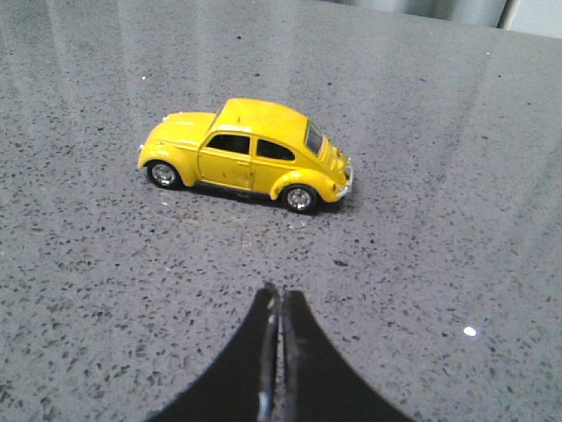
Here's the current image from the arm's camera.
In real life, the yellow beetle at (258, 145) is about 10 centimeters long.
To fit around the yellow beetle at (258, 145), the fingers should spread 5 centimeters.
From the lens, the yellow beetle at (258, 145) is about 20 centimeters away.
